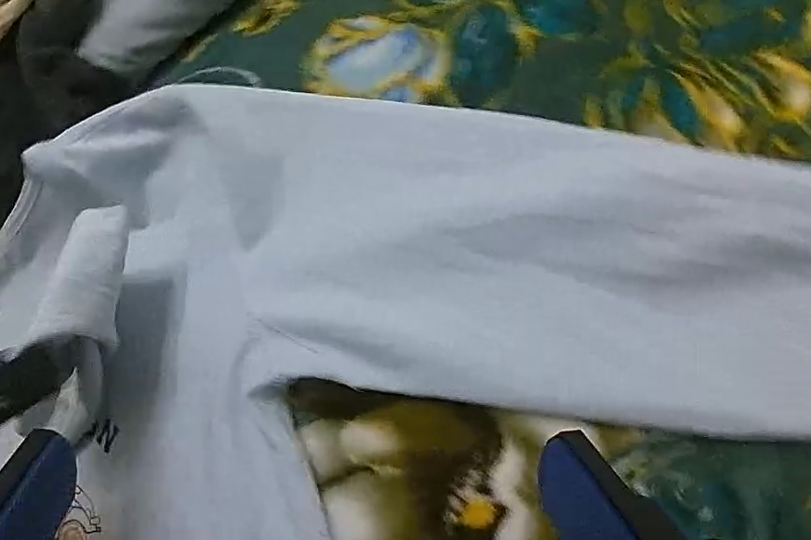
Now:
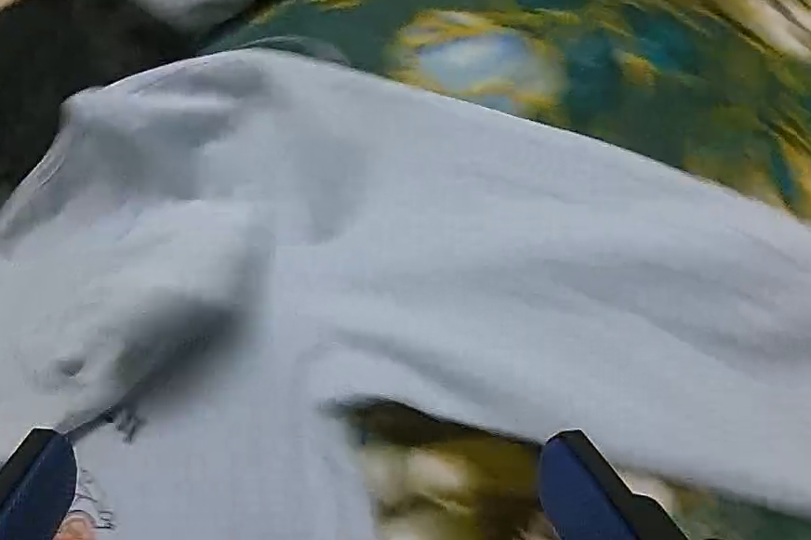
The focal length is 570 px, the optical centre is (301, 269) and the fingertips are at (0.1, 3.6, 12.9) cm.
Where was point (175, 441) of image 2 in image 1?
[143, 445]
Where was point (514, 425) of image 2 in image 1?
[428, 385]
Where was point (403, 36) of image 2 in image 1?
[315, 49]
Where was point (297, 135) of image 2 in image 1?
[220, 156]
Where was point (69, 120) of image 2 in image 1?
[28, 173]
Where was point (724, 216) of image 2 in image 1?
[621, 159]
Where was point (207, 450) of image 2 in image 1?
[170, 449]
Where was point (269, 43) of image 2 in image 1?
[194, 77]
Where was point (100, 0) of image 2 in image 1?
[44, 61]
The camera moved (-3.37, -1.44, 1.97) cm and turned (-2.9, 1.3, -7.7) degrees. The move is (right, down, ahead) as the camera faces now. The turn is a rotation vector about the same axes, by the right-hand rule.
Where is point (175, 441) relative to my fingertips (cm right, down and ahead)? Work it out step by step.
In image 1: (143, 445)
Lens distortion: too large to triangulate
Estimated depth ≈ 22.1 cm
Right of the camera ≈ -5.1 cm
Down from the camera ≈ 7.0 cm
From the fingertips = (right, down, depth) - fingertips = (-5.1, 7.0, 22.1) - (0.1, 3.6, 12.9) = (-5.2, 3.4, 9.2) cm
Would the fingertips close on that exact spot? no
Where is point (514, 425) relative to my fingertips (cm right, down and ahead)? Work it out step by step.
In image 1: (428, 385)
Lens distortion: too large to triangulate
Estimated depth ≈ 17.1 cm
Right of the camera ≈ 6.9 cm
Down from the camera ≈ 5.1 cm
From the fingertips = (right, down, depth) - fingertips = (6.9, 5.1, 17.1) - (0.1, 3.6, 12.9) = (6.8, 1.5, 4.2) cm
Would the fingertips close on that exact spot? no
